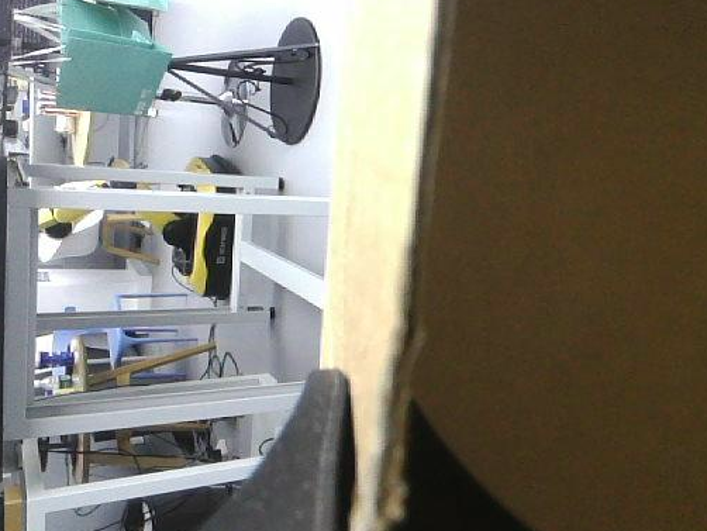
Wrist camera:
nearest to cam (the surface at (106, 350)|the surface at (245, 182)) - The surface at (245, 182).
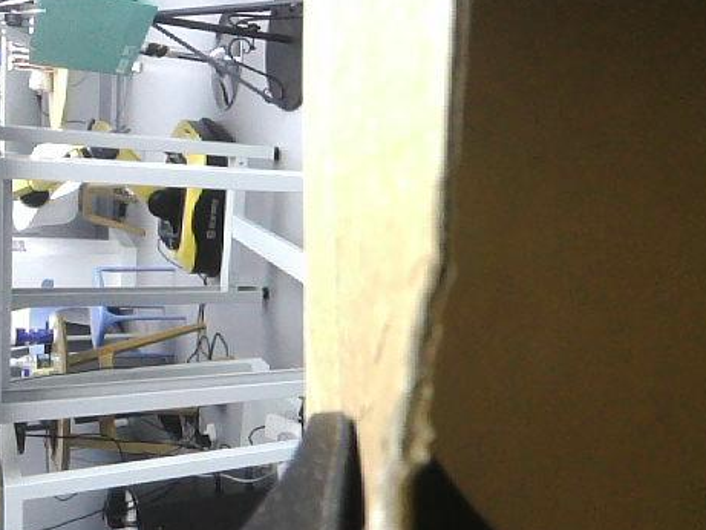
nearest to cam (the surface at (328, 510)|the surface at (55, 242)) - The surface at (328, 510).
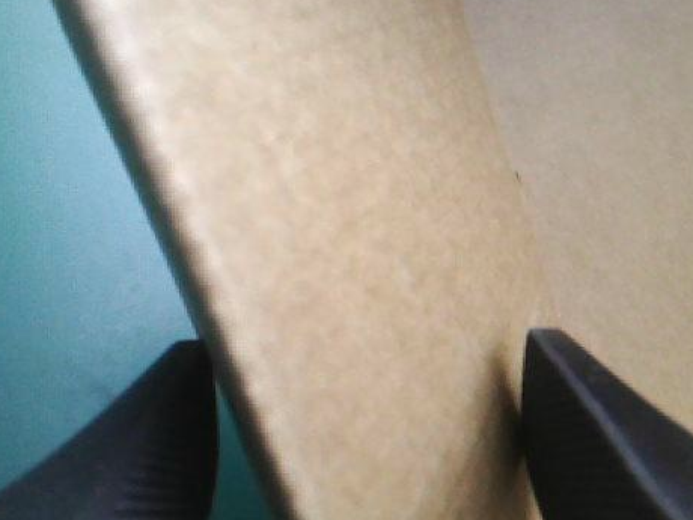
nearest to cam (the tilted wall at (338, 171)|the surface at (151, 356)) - The tilted wall at (338, 171).
